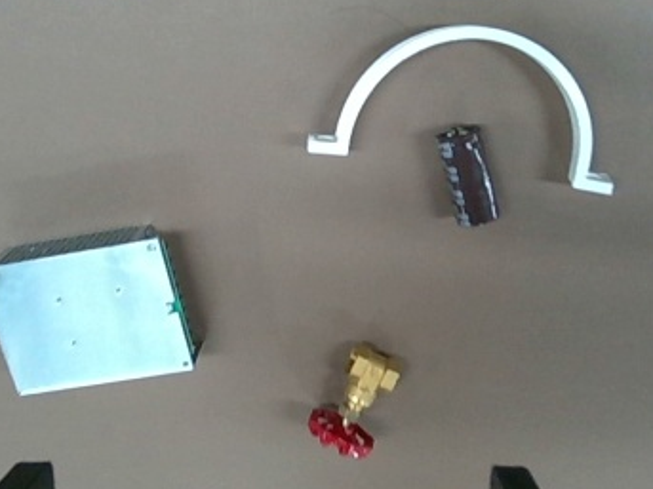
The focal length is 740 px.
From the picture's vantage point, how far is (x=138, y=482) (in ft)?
1.935

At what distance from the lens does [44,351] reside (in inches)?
19.89

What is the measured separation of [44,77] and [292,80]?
0.162 m

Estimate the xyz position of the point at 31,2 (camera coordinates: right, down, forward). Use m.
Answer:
(-0.188, -0.154, 0.461)

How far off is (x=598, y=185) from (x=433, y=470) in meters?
0.258

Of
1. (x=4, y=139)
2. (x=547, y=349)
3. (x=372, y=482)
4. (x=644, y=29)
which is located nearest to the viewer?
(x=644, y=29)

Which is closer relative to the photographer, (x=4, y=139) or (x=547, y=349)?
(x=4, y=139)

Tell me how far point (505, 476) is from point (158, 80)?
1.294ft

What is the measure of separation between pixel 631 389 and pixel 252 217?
0.309 meters

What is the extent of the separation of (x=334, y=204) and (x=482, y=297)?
0.127 meters

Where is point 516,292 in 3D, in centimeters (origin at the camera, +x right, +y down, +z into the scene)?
(13.5, 3.4, 52.7)

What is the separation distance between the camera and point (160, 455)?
1.905ft

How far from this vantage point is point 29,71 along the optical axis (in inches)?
18.76

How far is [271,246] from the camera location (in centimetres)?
51.7

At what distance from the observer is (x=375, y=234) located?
0.513 metres

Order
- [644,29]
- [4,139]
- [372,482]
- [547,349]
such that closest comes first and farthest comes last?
[644,29] → [4,139] → [547,349] → [372,482]

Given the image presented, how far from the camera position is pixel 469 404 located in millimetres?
560

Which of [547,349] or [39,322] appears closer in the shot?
[39,322]

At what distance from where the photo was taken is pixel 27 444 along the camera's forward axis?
579 millimetres

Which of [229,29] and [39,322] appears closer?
[229,29]

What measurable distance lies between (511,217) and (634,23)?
0.478 ft

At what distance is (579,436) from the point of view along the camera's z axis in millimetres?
569

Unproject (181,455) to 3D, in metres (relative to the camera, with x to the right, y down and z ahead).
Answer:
(-0.114, 0.165, 0.580)
